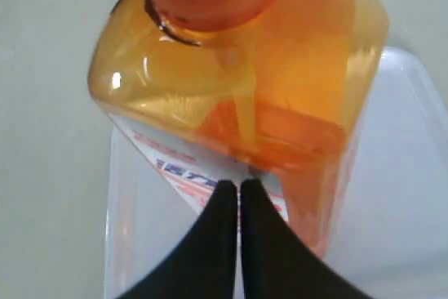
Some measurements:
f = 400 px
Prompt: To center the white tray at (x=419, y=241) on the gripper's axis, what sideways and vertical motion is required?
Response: Right 4.1 inches, down 3.5 inches.

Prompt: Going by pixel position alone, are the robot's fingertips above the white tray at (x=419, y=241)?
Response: Yes.

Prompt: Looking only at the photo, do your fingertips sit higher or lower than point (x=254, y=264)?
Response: Higher.

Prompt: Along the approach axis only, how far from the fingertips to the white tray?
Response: Around 3.7 inches.

